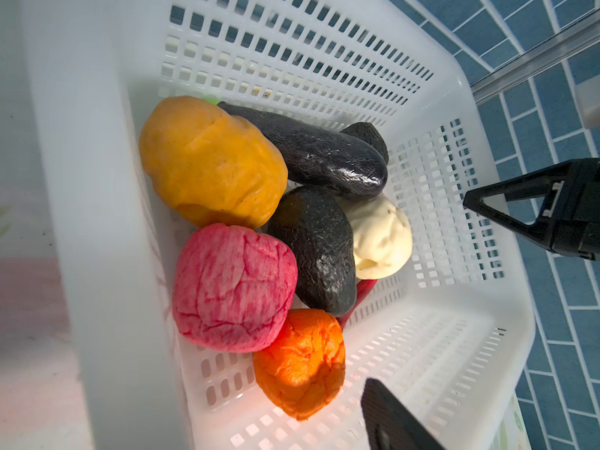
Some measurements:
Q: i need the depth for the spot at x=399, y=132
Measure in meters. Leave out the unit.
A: 0.322
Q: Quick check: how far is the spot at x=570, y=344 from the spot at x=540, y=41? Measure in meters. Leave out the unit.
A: 0.497
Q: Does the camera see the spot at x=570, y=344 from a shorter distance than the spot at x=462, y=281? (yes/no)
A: no
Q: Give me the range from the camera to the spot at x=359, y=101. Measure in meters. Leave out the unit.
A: 0.255
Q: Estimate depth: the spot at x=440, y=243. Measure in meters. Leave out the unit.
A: 0.297
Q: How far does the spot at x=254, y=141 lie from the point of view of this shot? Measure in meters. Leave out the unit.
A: 0.122
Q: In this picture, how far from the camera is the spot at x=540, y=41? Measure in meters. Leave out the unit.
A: 0.475
